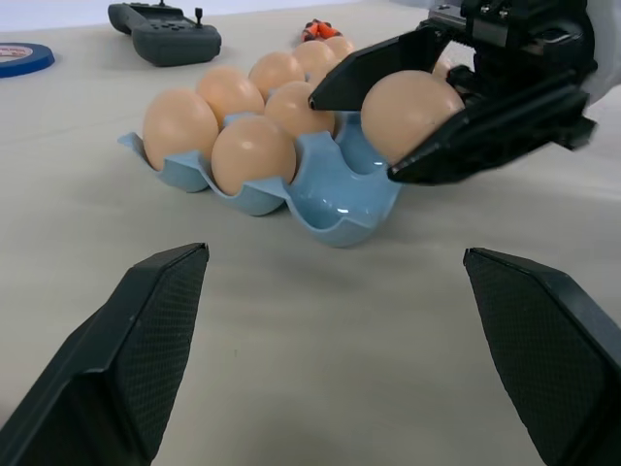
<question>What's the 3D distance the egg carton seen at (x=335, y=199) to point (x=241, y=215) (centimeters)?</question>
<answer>About 6.1 cm.</answer>
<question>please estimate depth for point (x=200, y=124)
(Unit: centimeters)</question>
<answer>About 20.2 cm.</answer>
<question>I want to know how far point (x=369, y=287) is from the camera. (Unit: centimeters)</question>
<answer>About 17.5 cm.</answer>
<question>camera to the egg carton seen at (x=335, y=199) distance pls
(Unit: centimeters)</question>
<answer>About 19.5 cm.</answer>
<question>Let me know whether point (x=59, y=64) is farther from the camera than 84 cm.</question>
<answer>No.</answer>
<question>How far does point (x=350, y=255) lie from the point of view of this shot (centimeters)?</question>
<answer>About 19.8 cm.</answer>
